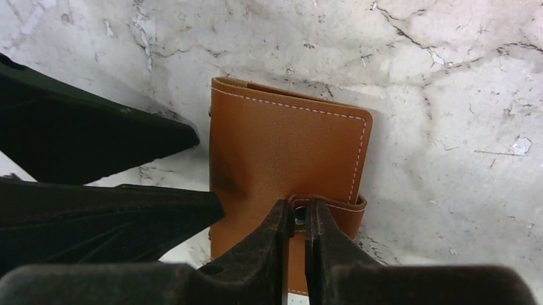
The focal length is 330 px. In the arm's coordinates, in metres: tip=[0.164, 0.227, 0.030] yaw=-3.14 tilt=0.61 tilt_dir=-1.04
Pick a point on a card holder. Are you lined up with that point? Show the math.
Card holder: at (290, 137)
Going straight down, the gripper lands at: (316, 187)
Error right in the image ≈ -0.006 m
Error up in the image ≈ 0.031 m
Image right, in the arm's axes = (cos(yaw), sin(yaw)) = (cos(-3.14), sin(-3.14)) = (-1.000, -0.002)
Image up, in the arm's axes = (-sin(yaw), cos(yaw)) = (0.002, -1.000)
Move = error right * image right + error up * image up = -0.006 * (-1.000, -0.002) + 0.031 * (0.002, -1.000) = (0.006, -0.031) m
Target = tip + move = (0.164, 0.227) + (0.006, -0.031) = (0.170, 0.196) m
Distance to move = sqrt(0.006^2 + (-0.031)^2) = 0.032 m
Lined up (within 0.02 m)? 0.032 >= 0.02, so no
